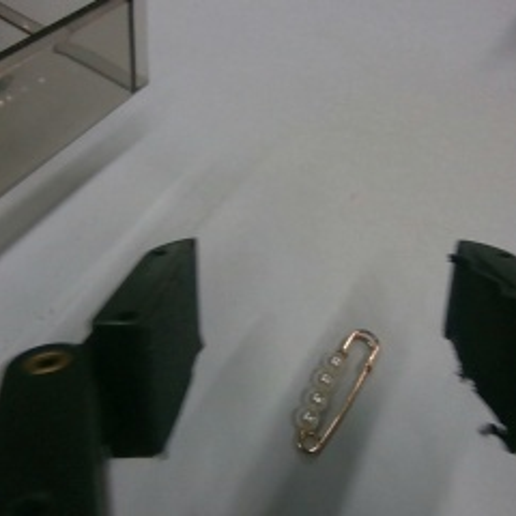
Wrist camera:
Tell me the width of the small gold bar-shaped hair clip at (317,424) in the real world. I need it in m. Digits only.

0.012

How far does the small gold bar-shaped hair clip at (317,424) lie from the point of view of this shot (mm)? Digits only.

119

